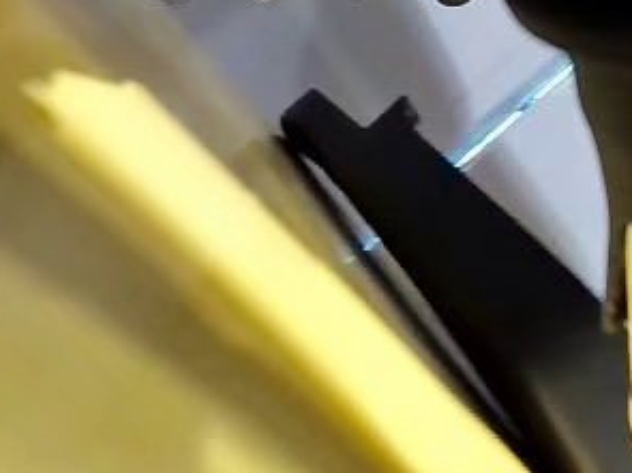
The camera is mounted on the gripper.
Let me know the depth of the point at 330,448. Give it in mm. The depth is 99 mm.
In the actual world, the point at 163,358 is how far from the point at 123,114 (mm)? I'd say 47 mm.
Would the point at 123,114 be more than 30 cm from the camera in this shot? no
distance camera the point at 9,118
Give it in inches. Its depth is about 3.7 in.
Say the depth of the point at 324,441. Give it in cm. Approximately 9.9 cm.
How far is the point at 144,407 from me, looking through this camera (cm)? It's about 8.2 cm away.
